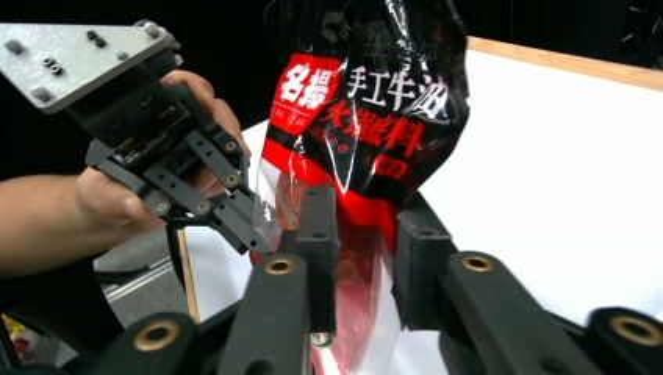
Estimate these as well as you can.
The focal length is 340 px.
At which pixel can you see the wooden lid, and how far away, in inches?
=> Not in frame
